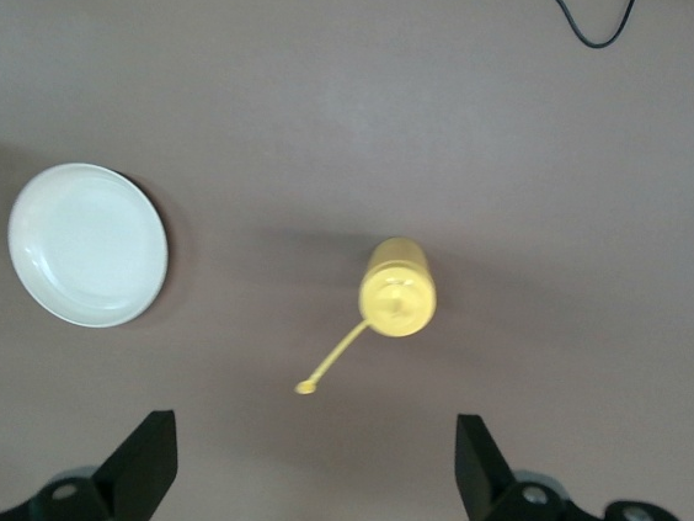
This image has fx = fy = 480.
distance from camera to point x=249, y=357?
60.2 centimetres.

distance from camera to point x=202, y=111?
54.9 centimetres.

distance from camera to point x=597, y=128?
51.1 centimetres.

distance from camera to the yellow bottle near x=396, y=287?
39.6 centimetres.

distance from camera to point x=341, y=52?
52.2 centimetres.

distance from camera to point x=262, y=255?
57.5 centimetres.

